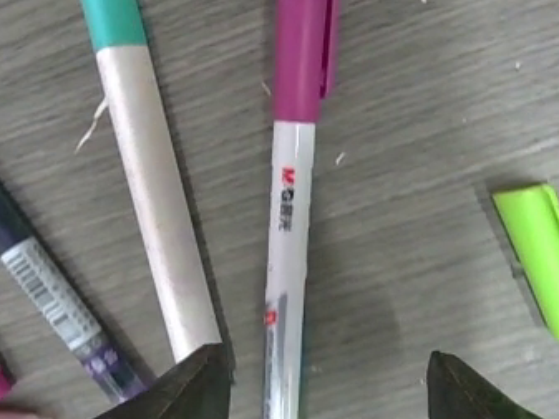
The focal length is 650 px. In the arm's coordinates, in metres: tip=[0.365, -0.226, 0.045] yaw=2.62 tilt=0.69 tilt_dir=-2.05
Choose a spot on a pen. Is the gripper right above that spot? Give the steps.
Pen: pixel (287, 303)
Where the gripper would land: (330, 331)
Error right in the image ≈ -0.010 m
Error up in the image ≈ 0.010 m
Image right, in the arm's axes = (cos(yaw), sin(yaw)) = (cos(2.62), sin(2.62)) = (-0.867, 0.498)
Image up, in the arm's axes = (-sin(yaw), cos(yaw)) = (-0.498, -0.867)
Move = error right × image right + error up × image up = -0.010 × (-0.867, 0.498) + 0.010 × (-0.498, -0.867) = (0.004, -0.014) m
Goal = tip + move = (0.365, -0.226) + (0.004, -0.014) = (0.369, -0.240) m
Distance to move = √(0.004² + (-0.014)²) = 0.015 m
Lined up (within 0.02 m)? 0.015 < 0.02, so yes
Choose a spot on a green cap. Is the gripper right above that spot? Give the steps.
Green cap: pixel (546, 260)
Where the gripper would land: (330, 331)
Error right in the image ≈ 0.052 m
Error up in the image ≈ 0.022 m
Image right, in the arm's axes = (cos(yaw), sin(yaw)) = (cos(2.62), sin(2.62)) = (-0.867, 0.498)
Image up, in the arm's axes = (-sin(yaw), cos(yaw)) = (-0.498, -0.867)
Move = error right × image right + error up × image up = 0.052 × (-0.867, 0.498) + 0.022 × (-0.498, -0.867) = (-0.056, 0.007) m
Goal = tip + move = (0.365, -0.226) + (-0.056, 0.007) = (0.309, -0.219) m
Distance to move = √((-0.056)² + 0.007²) = 0.056 m
Lined up (within 0.02 m)? 0.056 ≥ 0.02, so no
